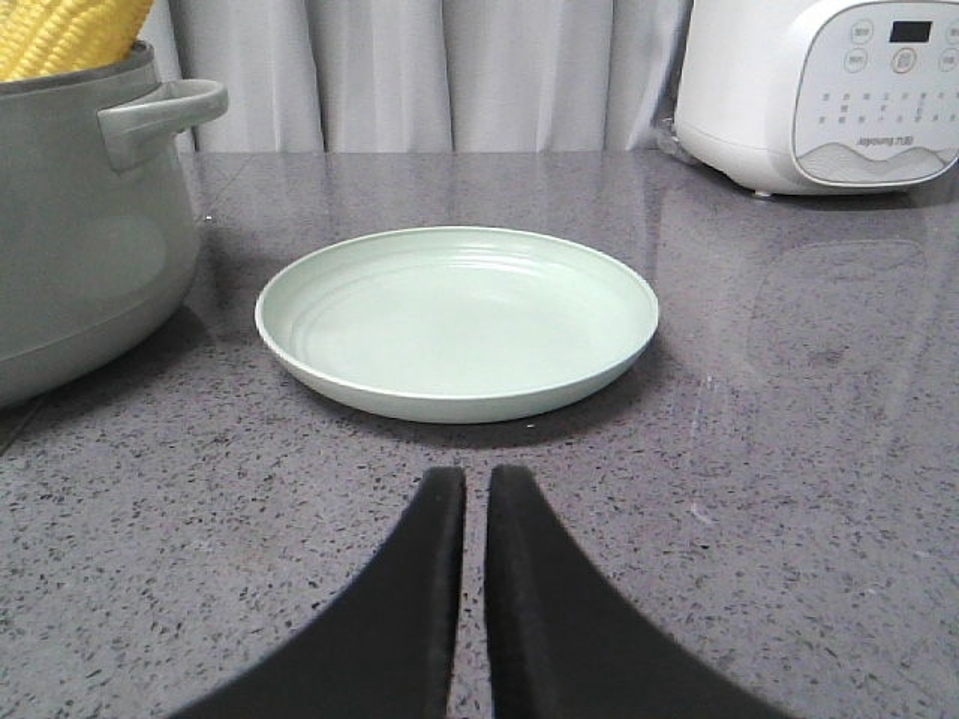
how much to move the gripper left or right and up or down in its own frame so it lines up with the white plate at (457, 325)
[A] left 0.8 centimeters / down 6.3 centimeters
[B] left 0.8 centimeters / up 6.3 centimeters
[A] left 0.8 centimeters / down 6.3 centimeters
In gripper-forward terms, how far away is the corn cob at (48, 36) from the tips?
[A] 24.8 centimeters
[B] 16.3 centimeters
[A] 24.8 centimeters
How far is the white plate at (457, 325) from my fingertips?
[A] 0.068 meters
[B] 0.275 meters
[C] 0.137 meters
[B] 0.275 meters
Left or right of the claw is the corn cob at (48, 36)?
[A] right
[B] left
[B] left
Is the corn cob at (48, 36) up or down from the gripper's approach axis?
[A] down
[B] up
[B] up
